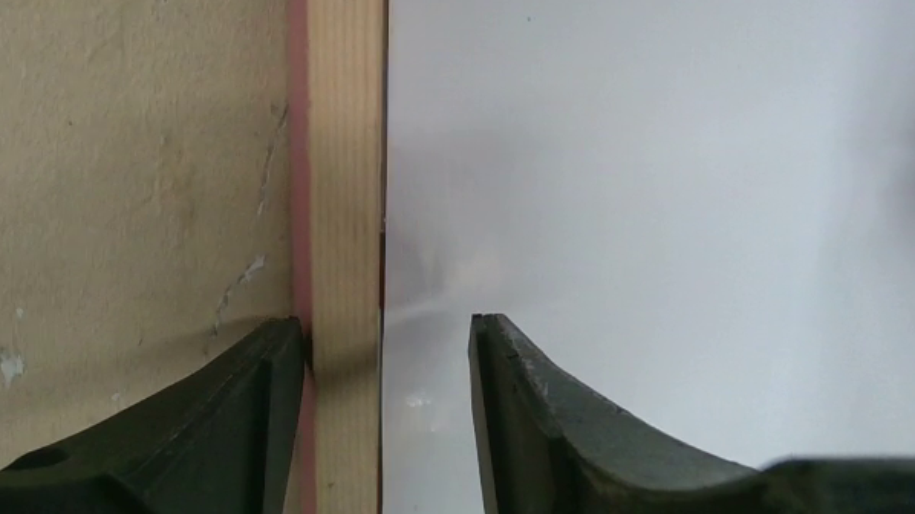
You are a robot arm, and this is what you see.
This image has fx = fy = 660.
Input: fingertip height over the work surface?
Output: 0.017 m.
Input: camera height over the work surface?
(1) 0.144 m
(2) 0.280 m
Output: (1) 0.144 m
